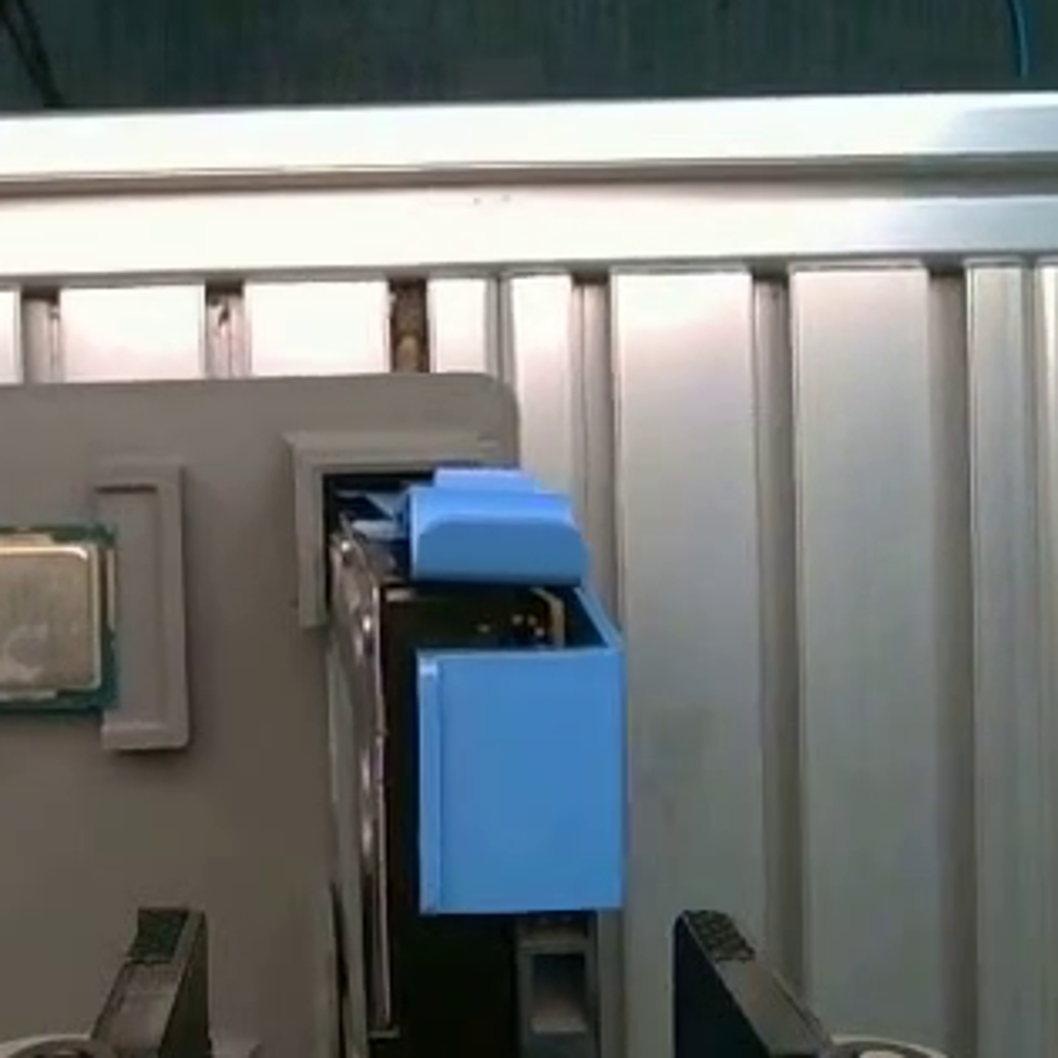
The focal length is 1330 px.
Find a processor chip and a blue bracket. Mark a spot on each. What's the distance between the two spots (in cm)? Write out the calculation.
Processor chip: at (21, 619), depth ≈ 26.8 cm
Blue bracket: at (518, 760), depth ≈ 13.1 cm
Difference across the image ≈ 8.5 cm
Depth difference = 26.8 − 13.1 = 13.7 cm
Straight-line distance = √(difference across the image² + depth difference²) = √(8.5² + 13.7²) = 16.1 cm
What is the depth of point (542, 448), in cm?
29.2
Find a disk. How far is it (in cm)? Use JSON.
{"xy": [475, 1052], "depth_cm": 13.5}
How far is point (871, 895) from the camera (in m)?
0.29
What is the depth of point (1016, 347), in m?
0.29
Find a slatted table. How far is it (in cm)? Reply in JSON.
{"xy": [1042, 629], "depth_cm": 29.7}
